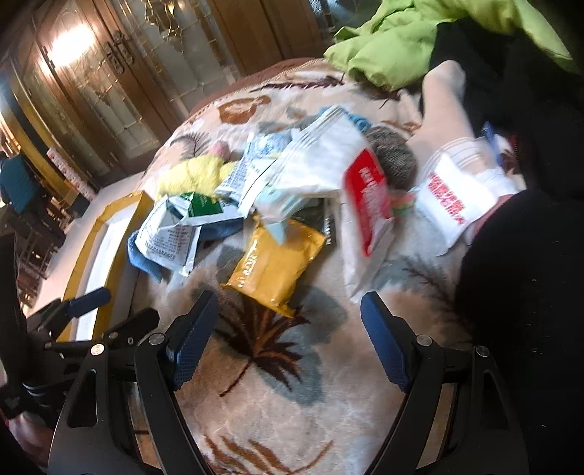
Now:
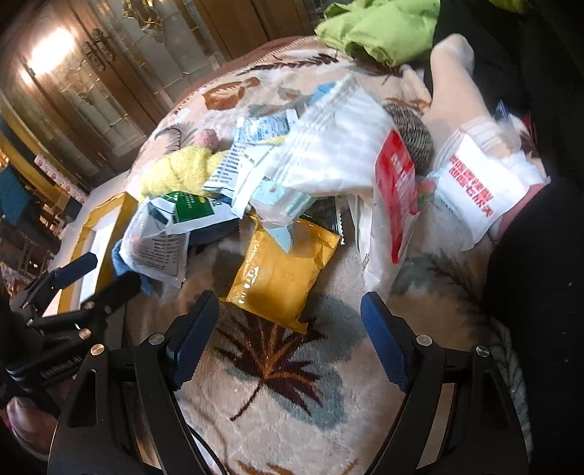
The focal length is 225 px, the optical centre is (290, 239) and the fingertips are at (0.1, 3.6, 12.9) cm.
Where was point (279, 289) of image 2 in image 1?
[272, 276]
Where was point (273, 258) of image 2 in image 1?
[269, 250]
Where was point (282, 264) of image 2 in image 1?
[276, 256]
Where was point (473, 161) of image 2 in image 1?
[449, 176]
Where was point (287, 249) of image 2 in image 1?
[281, 242]
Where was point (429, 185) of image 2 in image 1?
[409, 198]
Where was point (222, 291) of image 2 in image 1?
[223, 280]
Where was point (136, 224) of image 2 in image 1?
[154, 217]
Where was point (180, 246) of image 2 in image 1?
[191, 239]
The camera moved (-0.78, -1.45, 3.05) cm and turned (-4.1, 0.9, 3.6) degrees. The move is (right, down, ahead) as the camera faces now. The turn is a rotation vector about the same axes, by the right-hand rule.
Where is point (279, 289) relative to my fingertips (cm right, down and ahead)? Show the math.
Match in image 1: (272, 276)
Lens distortion: small
Corrected for the turn = (272, 276) rotated by (4.1, -0.9, -3.6) degrees = (270, 261)
Disparity in y = 261 - 289 = -28 px
Pixels from centre = 261 - 239 = 22 px
Depth = (focal length × move down - pixels from centre × move ahead) / disparity = (225 × (-1.45) - 22 × 3.05) / (-28) = (-326.25 - 67.1) / (-28) = -393.35 / (-28) = 14.0 cm
Right of the camera = (x - centre x) × depth / focal length = (279 - 290) × 14.0 / 225 = -0.7 cm
Down from the camera = (y - centre y) × depth / focal length = (289 - 239) × 14.0 / 225 = 3.1 cm
Offset = (right, down, depth) - fingertips = (-0.7, 3.1, 14.0) - (0.1, 3.6, 12.9) = (-0.8, -0.5, 1.1) cm
Would the fingertips close on that exact spot? maybe
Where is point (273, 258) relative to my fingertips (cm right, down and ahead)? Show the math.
Match in image 1: (269, 250)
Lens distortion: small
Corrected for the turn = (269, 250) rotated by (4.1, -0.9, -3.6) degrees = (266, 235)
Disparity in y = 235 - 258 = -23 px
Pixels from centre = 235 - 239 = -4 px
Depth = (focal length × move down - pixels from centre × move ahead) / disparity = (225 × (-1.45) - (-4) × 3.05) / (-23) = (-326.25 - (-12.2)) / (-23) = -314.05 / (-23) = 13.7 cm
Right of the camera = (x - centre x) × depth / focal length = (273 - 290) × 13.7 / 225 = -1.0 cm
Down from the camera = (y - centre y) × depth / focal length = (258 - 239) × 13.7 / 225 = 1.2 cm
Offset = (right, down, depth) - fingertips = (-1.0, 1.2, 13.7) - (0.1, 3.6, 12.9) = (-1.1, -2.4, 0.8) cm
Would the fingertips close on that exact spot? no
